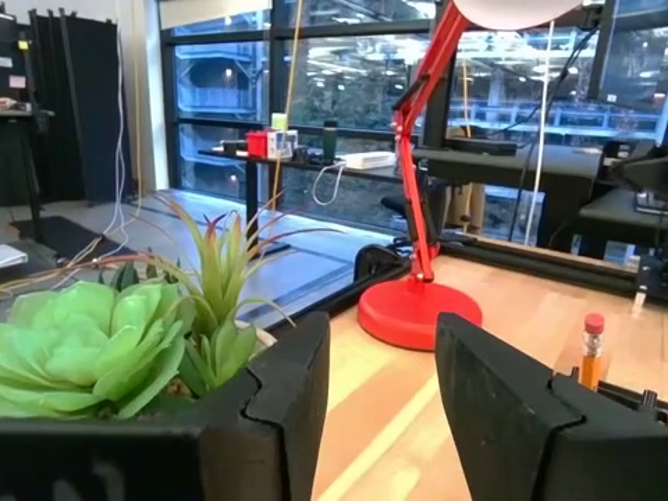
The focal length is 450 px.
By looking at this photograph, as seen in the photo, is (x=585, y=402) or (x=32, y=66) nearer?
(x=585, y=402)

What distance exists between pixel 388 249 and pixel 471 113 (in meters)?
2.922

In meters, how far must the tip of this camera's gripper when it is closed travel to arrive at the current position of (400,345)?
0.388

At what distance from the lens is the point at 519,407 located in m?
0.065

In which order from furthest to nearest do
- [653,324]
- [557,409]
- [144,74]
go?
[144,74] → [653,324] → [557,409]

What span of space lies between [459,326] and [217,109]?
4832 millimetres

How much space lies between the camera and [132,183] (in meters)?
4.889

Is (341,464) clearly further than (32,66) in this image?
No

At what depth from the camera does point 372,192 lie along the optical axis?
339.9 centimetres

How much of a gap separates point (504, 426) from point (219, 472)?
0.049 m

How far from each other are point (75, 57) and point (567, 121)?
4384 millimetres

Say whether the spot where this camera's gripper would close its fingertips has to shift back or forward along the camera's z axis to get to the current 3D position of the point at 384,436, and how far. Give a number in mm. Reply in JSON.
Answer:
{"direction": "forward", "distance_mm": 240}

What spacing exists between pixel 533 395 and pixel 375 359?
403 millimetres

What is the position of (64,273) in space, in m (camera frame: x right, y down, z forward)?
(-1.718, 0.147, 2.835)

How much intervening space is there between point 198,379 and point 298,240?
10.793 feet

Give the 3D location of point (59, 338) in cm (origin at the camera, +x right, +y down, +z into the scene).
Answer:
(-10.3, 3.3, 16.6)

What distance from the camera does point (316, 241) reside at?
350.1cm

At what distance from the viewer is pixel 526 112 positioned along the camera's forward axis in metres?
3.084

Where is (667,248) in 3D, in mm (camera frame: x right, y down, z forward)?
(468, -3, 632)

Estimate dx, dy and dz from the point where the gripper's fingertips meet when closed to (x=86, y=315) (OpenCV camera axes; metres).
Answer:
(-0.107, 0.005, 0.067)

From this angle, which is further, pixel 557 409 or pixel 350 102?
pixel 350 102

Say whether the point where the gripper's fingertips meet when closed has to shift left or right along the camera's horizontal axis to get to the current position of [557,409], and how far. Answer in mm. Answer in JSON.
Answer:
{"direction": "right", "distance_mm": 22}

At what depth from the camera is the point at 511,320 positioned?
55.7 cm

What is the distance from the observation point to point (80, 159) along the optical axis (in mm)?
4546

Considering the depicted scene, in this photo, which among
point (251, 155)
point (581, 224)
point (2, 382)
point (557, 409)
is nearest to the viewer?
point (557, 409)

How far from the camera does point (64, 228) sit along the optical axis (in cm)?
367.1

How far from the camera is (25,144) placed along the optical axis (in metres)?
3.216
